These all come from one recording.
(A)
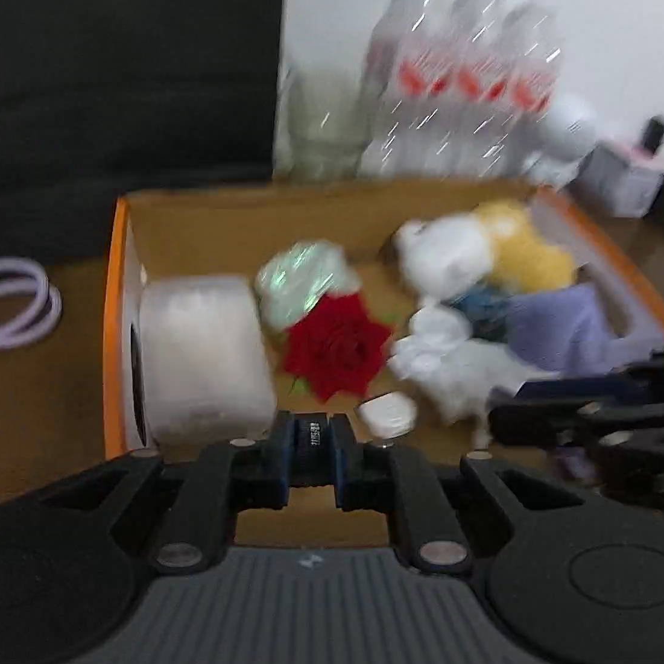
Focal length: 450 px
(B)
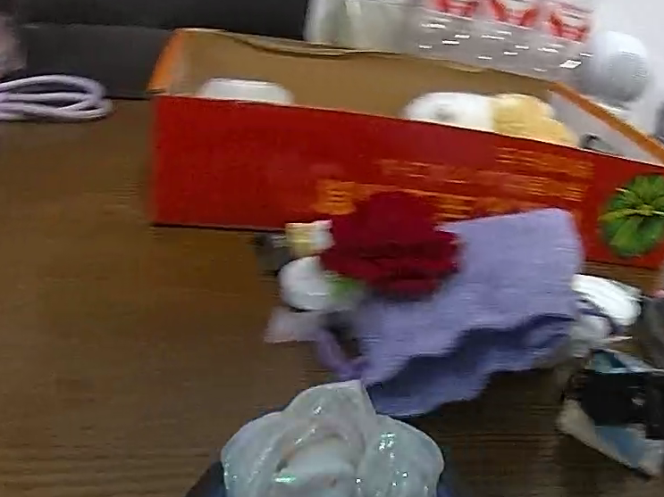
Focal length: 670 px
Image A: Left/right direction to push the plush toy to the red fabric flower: left.
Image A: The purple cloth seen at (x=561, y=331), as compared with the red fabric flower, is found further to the right in the image.
